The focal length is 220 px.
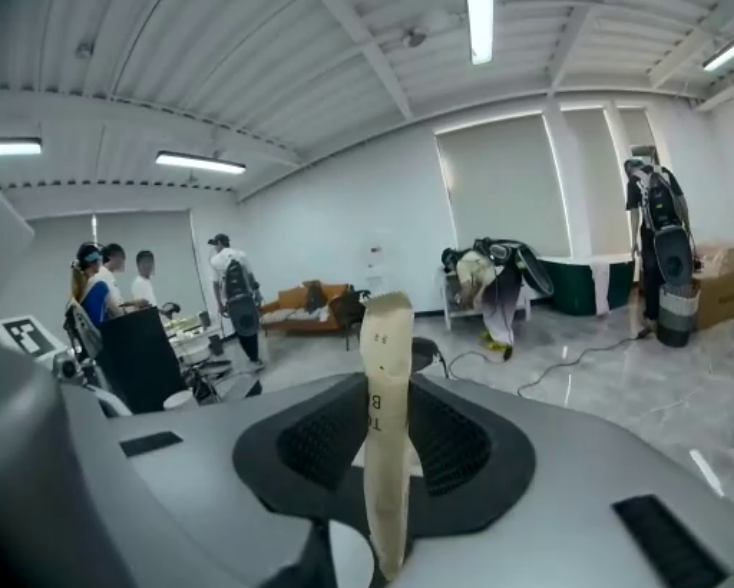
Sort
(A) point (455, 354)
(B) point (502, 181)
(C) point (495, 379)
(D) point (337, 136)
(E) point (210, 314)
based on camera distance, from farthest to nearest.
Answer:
1. (E) point (210, 314)
2. (D) point (337, 136)
3. (B) point (502, 181)
4. (A) point (455, 354)
5. (C) point (495, 379)

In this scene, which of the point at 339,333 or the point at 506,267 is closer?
the point at 506,267

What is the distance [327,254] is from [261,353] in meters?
1.794

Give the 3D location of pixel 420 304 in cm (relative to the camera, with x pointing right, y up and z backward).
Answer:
(76.4, -16.3, -304.5)

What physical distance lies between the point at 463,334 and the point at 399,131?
2.838 metres

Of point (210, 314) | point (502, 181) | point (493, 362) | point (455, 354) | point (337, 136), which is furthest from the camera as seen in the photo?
point (210, 314)

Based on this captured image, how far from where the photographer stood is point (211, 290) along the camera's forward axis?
372.2cm

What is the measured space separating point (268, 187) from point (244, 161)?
791 mm

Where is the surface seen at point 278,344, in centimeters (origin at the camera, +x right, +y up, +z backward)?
(-134.6, -78.6, -325.4)

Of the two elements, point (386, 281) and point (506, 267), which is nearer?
point (506, 267)

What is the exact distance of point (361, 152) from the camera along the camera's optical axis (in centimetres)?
281.8

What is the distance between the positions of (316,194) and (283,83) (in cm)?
182.7

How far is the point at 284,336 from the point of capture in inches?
140.96

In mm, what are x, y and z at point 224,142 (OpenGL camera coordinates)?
(-1732, 1697, -1980)

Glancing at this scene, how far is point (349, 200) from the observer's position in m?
3.091

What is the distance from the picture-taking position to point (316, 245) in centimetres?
352.4

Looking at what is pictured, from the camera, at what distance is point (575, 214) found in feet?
6.211

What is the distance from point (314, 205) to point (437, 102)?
238.6 cm

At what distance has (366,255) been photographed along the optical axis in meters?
2.974

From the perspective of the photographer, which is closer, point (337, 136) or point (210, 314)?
point (337, 136)

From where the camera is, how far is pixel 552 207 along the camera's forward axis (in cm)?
207.2

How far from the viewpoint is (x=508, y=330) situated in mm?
1652

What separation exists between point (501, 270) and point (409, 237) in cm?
153.5
